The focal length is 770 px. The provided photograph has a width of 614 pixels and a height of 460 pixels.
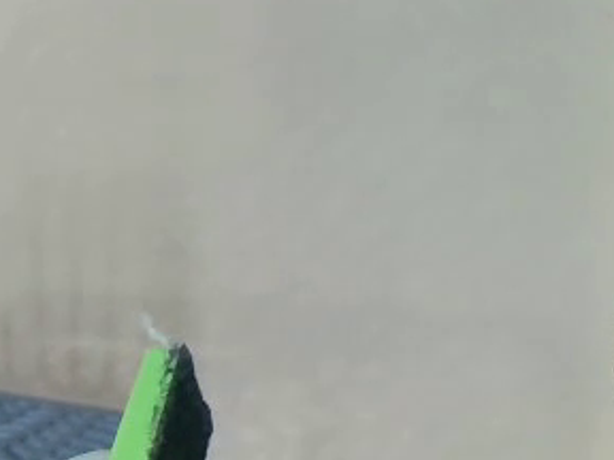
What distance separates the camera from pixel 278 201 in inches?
11.46

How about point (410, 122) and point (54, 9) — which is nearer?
point (410, 122)

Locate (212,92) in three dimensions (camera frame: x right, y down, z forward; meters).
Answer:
(-0.037, -0.052, 0.292)

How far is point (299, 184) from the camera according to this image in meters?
0.289

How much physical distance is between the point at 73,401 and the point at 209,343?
0.068m

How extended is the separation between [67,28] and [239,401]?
16.4 cm

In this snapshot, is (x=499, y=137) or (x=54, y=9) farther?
(x=54, y=9)

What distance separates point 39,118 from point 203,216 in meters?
0.082

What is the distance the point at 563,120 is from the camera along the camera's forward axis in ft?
0.890

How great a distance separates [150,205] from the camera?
0.300m

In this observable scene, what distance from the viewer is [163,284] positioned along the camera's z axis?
30.1cm

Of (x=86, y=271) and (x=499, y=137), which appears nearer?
(x=499, y=137)

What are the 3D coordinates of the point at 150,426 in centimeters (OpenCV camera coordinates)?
(-2.5, 3.1, 11.6)

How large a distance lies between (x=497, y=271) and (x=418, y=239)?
0.104 ft

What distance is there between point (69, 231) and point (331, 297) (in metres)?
0.110

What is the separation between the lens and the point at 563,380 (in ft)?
0.913

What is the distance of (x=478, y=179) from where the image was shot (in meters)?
0.278

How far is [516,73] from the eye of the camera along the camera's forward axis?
273mm

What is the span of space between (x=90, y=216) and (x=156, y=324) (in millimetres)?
50

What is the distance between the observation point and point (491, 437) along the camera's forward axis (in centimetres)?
28.4

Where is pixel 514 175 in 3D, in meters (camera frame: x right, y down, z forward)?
(0.076, -0.020, 0.276)
